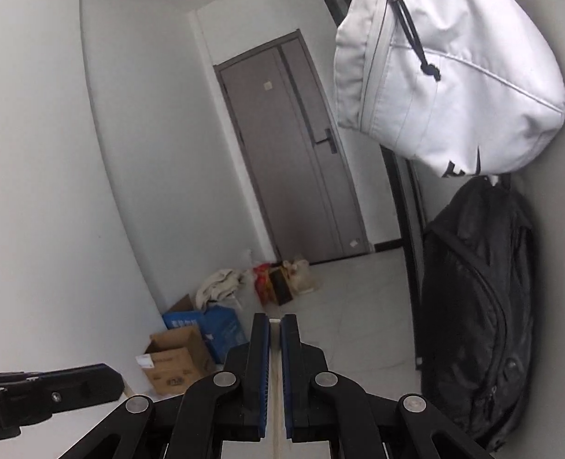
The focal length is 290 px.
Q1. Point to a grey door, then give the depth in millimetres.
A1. (300, 149), 2324 mm

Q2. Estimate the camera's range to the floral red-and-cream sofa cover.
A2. No floral red-and-cream sofa cover visible

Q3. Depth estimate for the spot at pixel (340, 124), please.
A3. Approx. 284 mm

